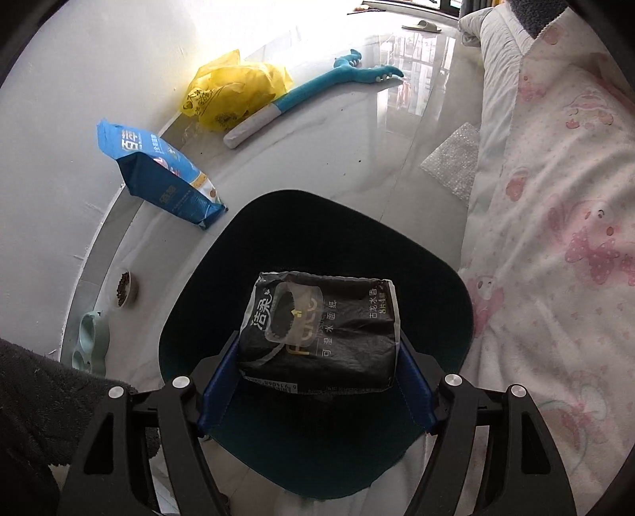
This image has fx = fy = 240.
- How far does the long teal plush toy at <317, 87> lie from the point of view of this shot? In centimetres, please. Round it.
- 62 centimetres
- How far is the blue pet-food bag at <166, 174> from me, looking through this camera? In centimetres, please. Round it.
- 37 centimetres
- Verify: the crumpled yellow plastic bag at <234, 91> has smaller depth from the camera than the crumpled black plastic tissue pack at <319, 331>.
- No
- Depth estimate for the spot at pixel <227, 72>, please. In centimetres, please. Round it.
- 51 centimetres
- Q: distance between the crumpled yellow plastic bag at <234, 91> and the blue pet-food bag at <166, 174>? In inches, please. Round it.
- 14 inches
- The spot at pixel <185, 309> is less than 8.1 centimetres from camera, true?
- No
